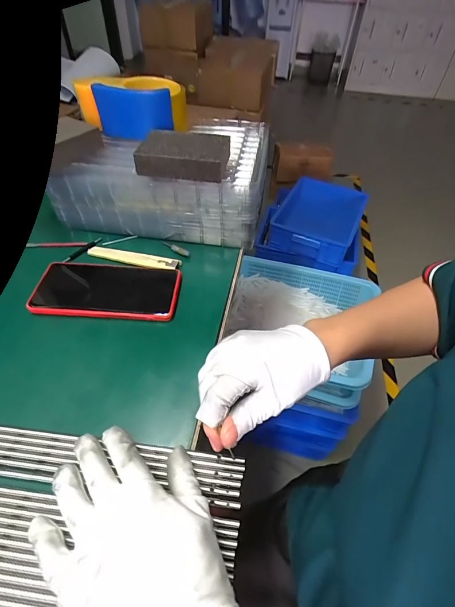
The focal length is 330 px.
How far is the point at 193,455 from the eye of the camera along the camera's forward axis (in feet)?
0.883

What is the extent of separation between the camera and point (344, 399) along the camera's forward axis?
2.198 ft

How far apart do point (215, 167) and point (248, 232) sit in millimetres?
100

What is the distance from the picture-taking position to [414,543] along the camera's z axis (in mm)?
166

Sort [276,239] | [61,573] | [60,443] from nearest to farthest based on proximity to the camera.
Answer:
[61,573] → [60,443] → [276,239]

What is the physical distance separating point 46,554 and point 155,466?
85mm

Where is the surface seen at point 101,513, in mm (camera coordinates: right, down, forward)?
(-85, 142, 220)

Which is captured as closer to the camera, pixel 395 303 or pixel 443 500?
pixel 443 500

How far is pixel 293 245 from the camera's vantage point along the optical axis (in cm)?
119.7

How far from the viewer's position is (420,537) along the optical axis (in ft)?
0.541

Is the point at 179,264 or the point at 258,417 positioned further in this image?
the point at 179,264

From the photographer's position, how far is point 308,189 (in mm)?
1385

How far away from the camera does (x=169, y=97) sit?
39.9 cm

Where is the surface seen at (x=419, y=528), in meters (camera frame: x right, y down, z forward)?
(0.099, 0.115, 0.167)

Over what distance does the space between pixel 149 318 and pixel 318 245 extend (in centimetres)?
94.3

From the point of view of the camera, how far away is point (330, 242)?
117.6 cm

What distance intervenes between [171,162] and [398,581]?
0.381 metres

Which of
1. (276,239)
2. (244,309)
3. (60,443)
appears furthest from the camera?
(276,239)

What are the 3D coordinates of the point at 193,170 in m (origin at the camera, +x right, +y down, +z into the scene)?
(-0.037, -0.147, 0.360)

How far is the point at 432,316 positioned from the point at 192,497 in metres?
0.268

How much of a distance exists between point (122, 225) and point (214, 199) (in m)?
0.136

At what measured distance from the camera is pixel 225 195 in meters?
0.389

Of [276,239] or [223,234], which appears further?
[276,239]
